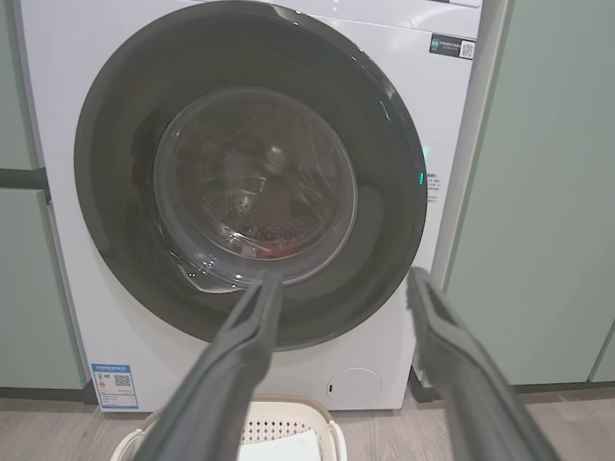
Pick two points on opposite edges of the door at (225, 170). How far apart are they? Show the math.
Actual span ≈ 49.4 cm
Edge pixels: (75, 156), (426, 190)
Span in pixels = √((426 - 75)² + (190 - 156)²) = 353 px
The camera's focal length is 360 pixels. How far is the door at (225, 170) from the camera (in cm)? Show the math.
Depth = focal length × actual span / span in pixels = 360 × 49.4 / 353 = 50.4 cm
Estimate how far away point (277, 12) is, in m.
0.44
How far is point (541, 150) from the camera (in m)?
0.59
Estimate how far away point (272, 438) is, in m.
0.63
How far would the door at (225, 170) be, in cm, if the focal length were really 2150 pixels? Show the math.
Depth = focal length × actual span / span in pixels = 2150 × 49.4 / 353 = 300.9 cm
